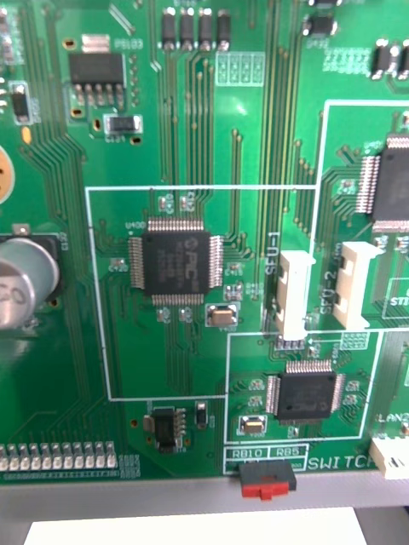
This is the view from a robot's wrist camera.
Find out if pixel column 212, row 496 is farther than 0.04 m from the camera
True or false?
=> true
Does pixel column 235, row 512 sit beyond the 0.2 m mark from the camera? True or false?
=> false
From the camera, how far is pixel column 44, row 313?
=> 0.052 m
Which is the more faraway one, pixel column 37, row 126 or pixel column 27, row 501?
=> pixel column 27, row 501
